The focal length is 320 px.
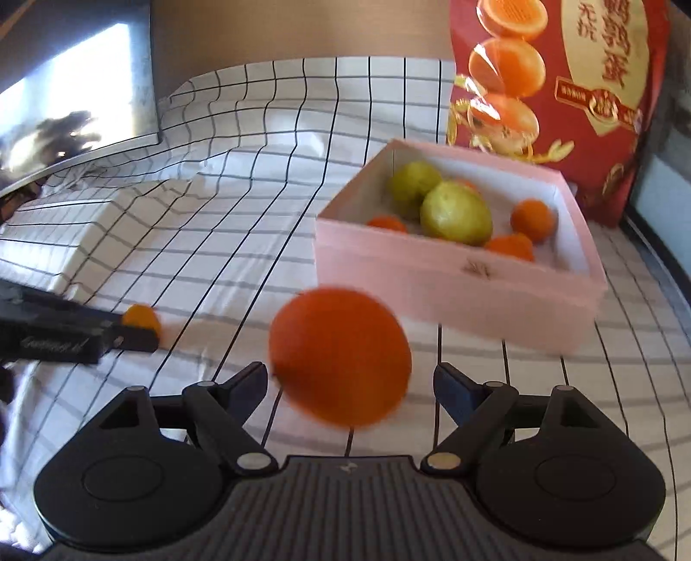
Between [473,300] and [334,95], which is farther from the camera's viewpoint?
[334,95]

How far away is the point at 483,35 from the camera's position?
240 mm

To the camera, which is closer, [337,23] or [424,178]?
[424,178]

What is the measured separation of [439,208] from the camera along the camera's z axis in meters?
0.249

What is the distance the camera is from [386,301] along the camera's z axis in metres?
0.227

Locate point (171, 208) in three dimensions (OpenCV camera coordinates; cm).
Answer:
(-23.4, -11.1, 36.9)

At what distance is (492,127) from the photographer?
0.302m

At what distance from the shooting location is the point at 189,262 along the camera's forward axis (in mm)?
292

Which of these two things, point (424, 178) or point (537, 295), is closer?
point (537, 295)

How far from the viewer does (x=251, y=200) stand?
0.377 m

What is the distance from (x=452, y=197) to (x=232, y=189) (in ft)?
0.959

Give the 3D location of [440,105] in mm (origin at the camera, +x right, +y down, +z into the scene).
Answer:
(124, -255, 374)

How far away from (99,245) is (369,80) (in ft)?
1.335

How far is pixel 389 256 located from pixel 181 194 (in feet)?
1.108

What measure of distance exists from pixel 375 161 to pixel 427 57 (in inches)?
8.20

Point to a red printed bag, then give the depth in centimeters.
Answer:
(562,86), 23.0 centimeters

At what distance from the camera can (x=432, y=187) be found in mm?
286

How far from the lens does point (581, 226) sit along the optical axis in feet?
0.686
